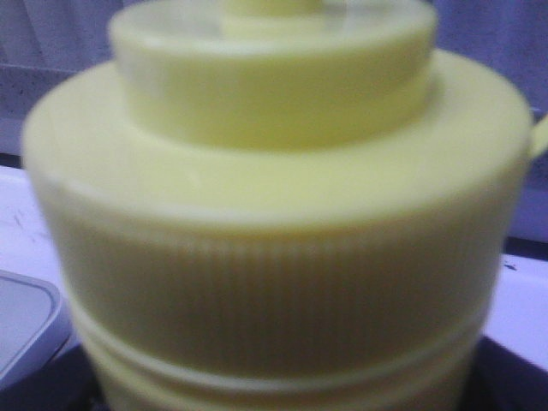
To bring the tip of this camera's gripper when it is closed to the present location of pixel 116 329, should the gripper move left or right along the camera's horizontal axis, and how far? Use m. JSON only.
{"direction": "left", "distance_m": 0.028}

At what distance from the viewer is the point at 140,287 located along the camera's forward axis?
6.4 centimetres

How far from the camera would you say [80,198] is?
9.7 centimetres

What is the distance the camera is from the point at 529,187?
0.244m

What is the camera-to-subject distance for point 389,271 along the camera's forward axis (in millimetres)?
103

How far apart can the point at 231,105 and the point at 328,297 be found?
43 mm

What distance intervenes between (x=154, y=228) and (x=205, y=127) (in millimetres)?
30

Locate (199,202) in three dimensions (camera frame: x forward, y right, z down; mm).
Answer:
(68, -12, 1)

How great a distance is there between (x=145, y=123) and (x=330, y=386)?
7.0 cm

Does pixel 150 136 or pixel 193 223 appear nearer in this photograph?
pixel 193 223

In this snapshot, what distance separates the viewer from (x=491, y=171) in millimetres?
183

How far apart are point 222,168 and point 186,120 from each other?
1.8 cm

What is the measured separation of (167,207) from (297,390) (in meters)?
0.052

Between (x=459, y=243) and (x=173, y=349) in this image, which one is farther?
(x=459, y=243)

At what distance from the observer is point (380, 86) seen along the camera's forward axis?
12.9 cm

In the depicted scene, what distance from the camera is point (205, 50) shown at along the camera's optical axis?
88 millimetres

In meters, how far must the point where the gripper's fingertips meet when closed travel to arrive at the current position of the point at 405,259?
0.047

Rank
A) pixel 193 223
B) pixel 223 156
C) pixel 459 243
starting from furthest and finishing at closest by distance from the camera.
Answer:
pixel 459 243 > pixel 223 156 > pixel 193 223

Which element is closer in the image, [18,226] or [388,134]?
[388,134]

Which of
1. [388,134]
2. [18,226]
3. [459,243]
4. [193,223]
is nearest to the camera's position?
[193,223]

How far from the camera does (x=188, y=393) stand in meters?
0.068

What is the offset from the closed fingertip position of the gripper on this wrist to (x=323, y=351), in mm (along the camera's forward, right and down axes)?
(-40, 6, -4)

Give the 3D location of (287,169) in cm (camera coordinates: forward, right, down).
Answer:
(8.1, 0.3, -0.5)

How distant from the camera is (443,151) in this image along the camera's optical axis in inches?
7.94

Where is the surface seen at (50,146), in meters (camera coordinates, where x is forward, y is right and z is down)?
(0.113, -0.058, -0.013)

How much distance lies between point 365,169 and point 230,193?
3.45 inches

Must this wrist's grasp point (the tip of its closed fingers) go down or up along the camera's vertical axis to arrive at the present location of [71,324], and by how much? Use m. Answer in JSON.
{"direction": "down", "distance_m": 0.030}
